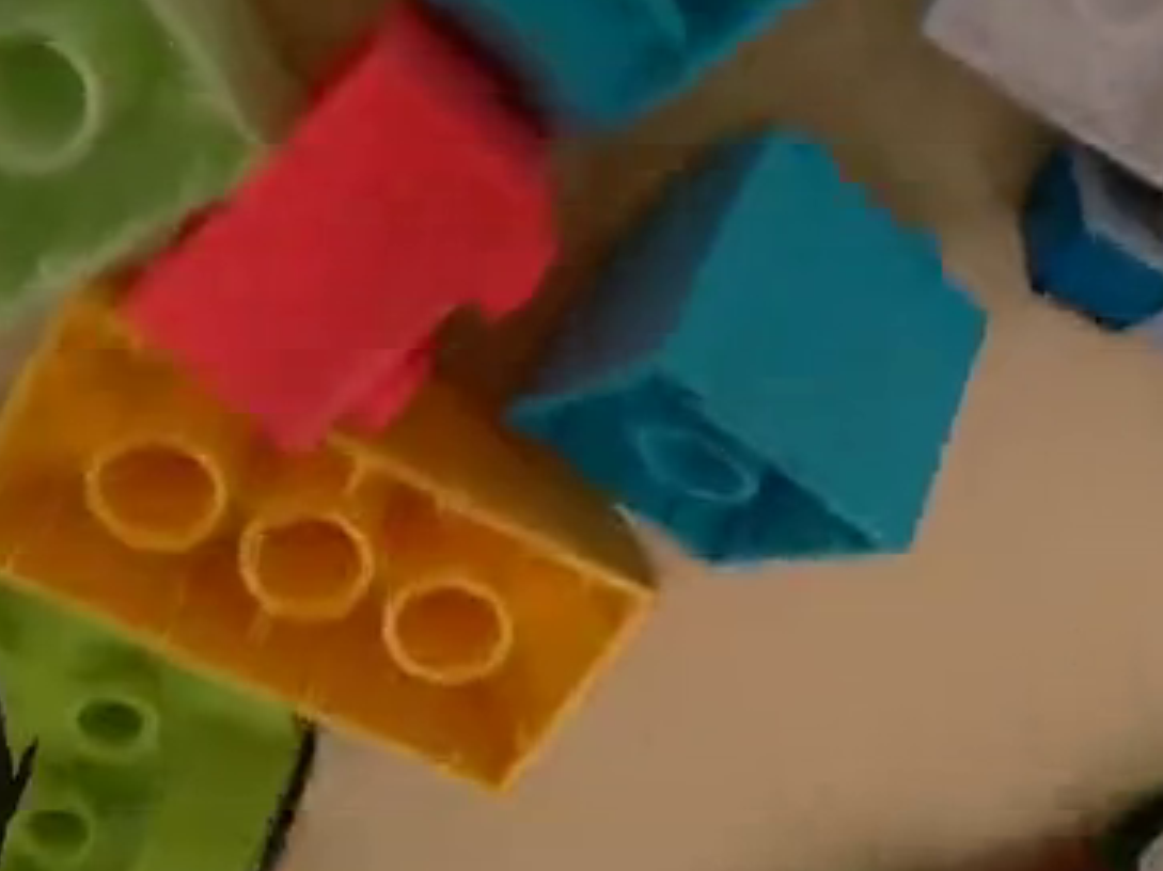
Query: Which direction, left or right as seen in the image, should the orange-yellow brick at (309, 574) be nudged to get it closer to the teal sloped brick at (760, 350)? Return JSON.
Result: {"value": "right"}
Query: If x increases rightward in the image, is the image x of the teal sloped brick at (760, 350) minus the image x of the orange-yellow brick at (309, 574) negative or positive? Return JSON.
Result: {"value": "positive"}
